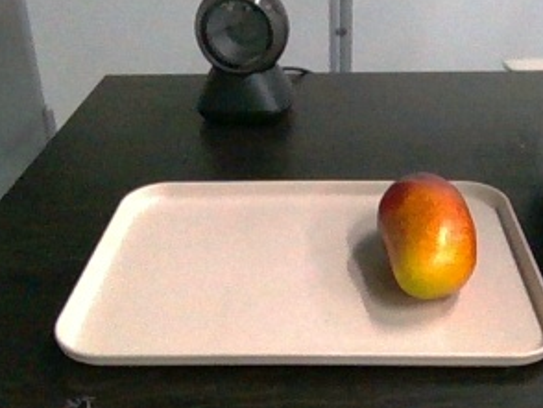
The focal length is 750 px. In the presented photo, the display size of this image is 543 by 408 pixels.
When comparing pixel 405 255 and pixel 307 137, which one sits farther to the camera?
pixel 307 137

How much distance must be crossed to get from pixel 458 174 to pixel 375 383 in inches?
10.79

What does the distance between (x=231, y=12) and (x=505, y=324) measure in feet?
1.399

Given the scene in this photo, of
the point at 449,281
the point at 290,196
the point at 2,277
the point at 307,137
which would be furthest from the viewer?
the point at 307,137

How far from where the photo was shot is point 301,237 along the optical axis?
54.8 centimetres

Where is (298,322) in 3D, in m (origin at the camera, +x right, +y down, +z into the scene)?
(0.017, 0.074, 0.456)

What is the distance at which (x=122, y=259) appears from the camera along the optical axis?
0.533m

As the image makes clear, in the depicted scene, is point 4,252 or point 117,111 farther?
point 117,111

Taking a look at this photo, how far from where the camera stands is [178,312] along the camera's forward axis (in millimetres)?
474

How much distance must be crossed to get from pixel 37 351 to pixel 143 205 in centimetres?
17.8

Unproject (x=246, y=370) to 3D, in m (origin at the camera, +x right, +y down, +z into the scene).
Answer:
(-0.014, 0.096, 0.425)

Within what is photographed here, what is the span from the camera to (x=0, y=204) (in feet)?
2.056

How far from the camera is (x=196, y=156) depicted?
2.271 ft

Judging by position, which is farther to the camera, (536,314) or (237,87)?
(237,87)

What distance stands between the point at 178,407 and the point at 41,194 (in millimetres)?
302

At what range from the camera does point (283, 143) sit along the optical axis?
709 millimetres

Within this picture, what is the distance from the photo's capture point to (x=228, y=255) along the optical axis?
531 millimetres

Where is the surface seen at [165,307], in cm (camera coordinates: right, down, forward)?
(-6.7, 6.7, 47.9)

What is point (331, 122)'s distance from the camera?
2.470 feet

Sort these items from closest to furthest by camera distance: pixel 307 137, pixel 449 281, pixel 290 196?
pixel 449 281 → pixel 290 196 → pixel 307 137

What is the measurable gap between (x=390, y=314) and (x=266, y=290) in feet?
0.278

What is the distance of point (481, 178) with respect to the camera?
24.35 inches

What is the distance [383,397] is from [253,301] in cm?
11.8
